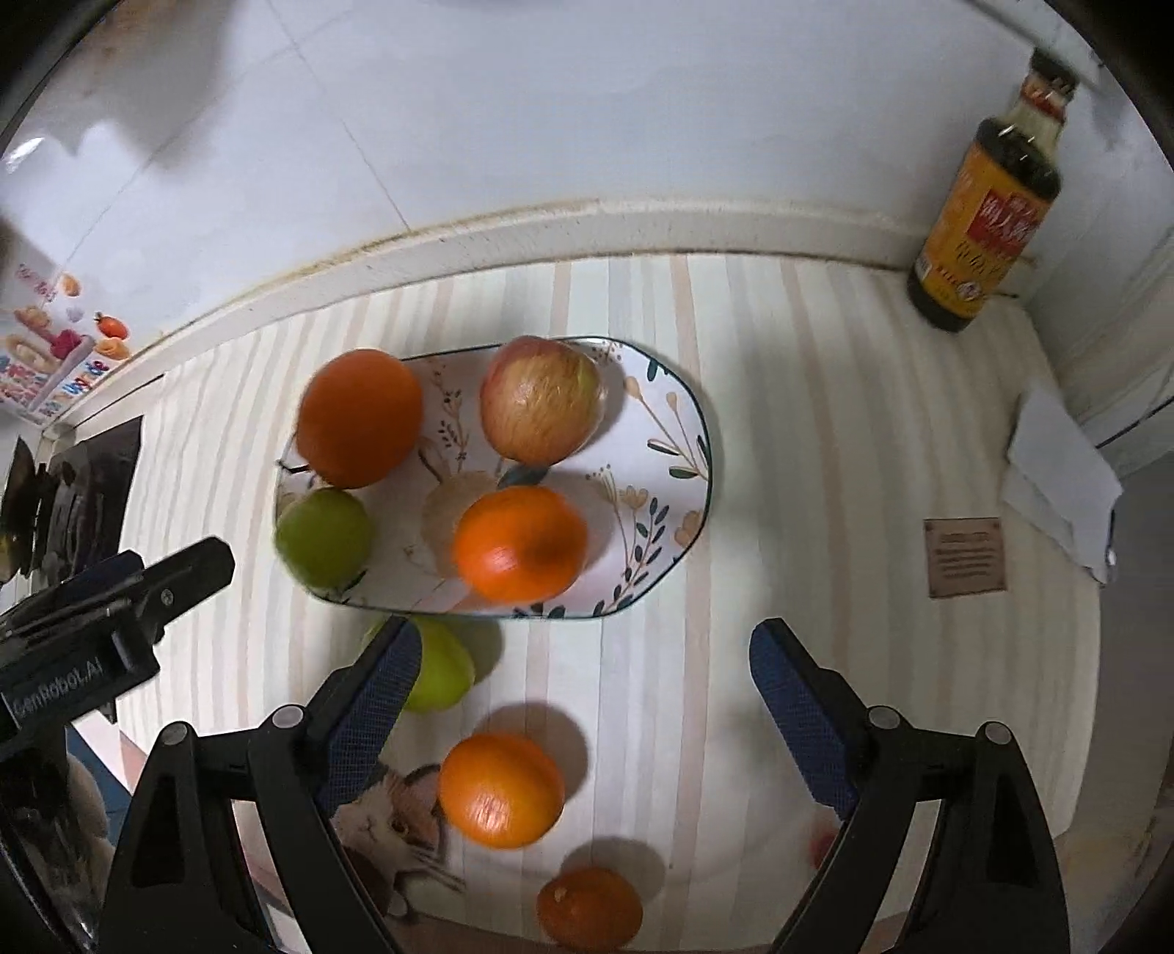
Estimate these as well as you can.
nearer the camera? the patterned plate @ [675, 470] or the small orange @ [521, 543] The small orange
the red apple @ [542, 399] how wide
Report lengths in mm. Around 59 mm
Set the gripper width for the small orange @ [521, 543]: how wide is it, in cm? Around 6.1 cm
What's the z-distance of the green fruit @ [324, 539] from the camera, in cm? Around 21.1 cm
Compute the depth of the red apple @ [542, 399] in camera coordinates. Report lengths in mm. Around 199 mm
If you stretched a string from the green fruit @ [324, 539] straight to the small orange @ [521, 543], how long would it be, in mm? Around 114 mm
